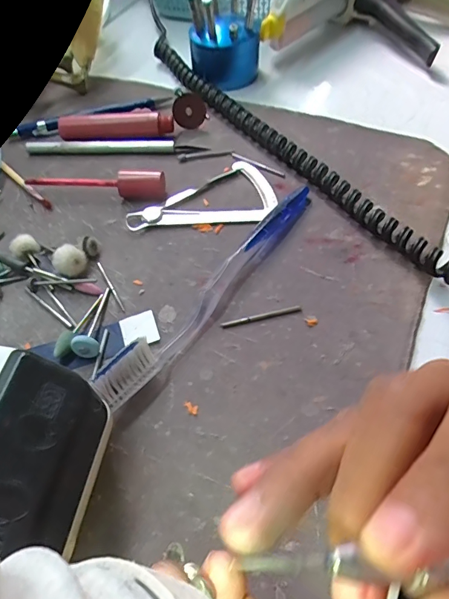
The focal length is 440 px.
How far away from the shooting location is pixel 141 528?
0.17 m

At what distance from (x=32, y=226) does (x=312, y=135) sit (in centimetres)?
21.1

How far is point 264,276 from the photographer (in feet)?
0.84

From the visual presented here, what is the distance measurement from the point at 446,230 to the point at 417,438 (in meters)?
0.21

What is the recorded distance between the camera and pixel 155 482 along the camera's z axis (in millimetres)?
186

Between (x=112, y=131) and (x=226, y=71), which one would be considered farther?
(x=226, y=71)

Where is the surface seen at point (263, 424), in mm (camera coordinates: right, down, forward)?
(18, 58, 200)

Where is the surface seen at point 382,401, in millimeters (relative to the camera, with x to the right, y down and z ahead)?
(38, 25, 107)

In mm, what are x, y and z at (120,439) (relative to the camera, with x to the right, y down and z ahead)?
(-49, 65, 198)

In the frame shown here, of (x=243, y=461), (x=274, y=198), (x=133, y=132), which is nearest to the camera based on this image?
(x=243, y=461)

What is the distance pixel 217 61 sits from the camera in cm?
37.4

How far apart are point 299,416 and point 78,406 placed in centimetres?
10.1

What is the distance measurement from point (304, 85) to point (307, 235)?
0.618 feet

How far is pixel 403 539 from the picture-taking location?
0.08 meters

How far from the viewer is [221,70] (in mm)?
379

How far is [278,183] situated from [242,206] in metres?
0.03

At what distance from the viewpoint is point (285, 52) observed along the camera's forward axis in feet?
1.35

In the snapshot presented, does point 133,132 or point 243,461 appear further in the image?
point 133,132

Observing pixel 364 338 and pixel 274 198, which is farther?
pixel 274 198

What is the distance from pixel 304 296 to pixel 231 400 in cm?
7.4

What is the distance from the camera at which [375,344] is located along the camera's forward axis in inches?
8.82

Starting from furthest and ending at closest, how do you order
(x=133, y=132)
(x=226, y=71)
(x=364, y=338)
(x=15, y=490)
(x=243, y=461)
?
(x=226, y=71)
(x=133, y=132)
(x=364, y=338)
(x=243, y=461)
(x=15, y=490)

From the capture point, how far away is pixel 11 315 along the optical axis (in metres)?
0.24
